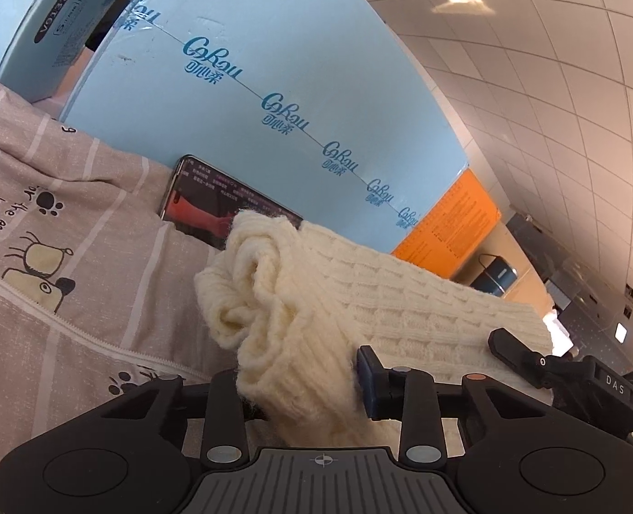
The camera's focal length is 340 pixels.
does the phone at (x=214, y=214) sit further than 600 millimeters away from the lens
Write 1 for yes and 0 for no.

0

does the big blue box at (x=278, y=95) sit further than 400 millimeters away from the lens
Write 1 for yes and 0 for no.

0

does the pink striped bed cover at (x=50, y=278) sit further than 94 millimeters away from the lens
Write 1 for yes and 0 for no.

1

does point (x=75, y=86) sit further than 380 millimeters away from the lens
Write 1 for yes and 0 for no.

0

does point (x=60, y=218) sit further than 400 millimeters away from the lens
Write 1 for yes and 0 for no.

0

